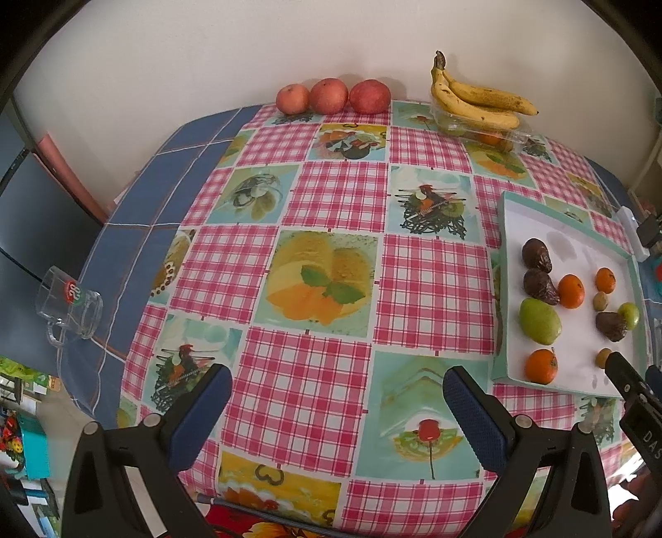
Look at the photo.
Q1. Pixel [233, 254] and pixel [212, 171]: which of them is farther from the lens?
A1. pixel [212, 171]

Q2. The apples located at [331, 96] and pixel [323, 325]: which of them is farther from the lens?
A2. the apples located at [331, 96]

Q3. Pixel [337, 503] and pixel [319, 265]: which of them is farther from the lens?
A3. pixel [319, 265]

